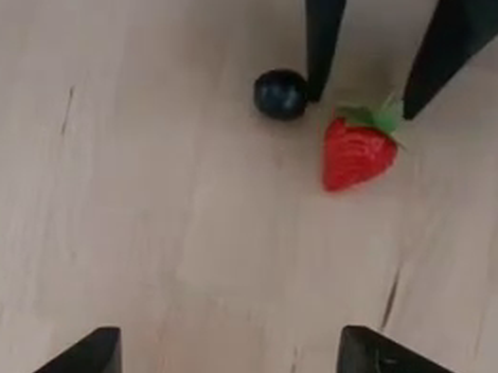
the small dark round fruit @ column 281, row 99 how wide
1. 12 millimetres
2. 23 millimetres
2.

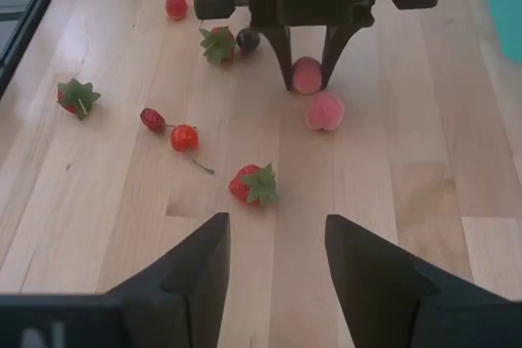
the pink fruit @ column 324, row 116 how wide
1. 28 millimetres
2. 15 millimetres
1.

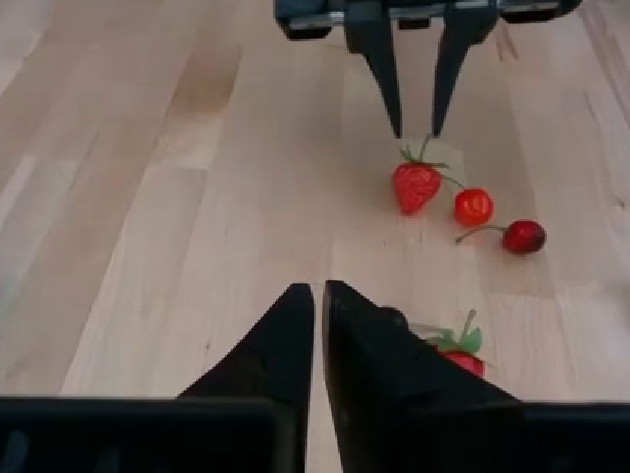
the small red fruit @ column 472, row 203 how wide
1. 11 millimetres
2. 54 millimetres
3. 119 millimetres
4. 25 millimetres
4.

